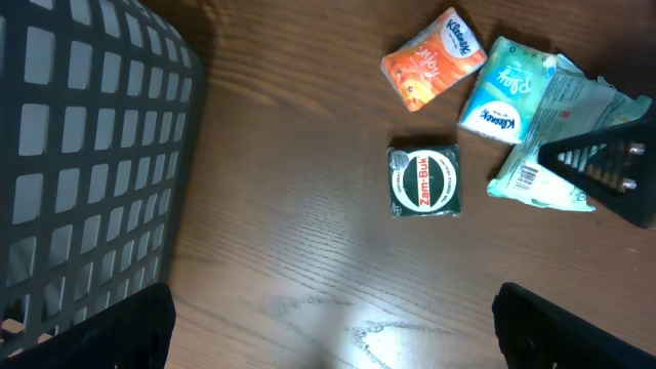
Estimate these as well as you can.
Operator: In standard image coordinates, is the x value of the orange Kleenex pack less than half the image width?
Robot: no
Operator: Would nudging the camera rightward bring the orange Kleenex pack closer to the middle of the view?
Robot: yes
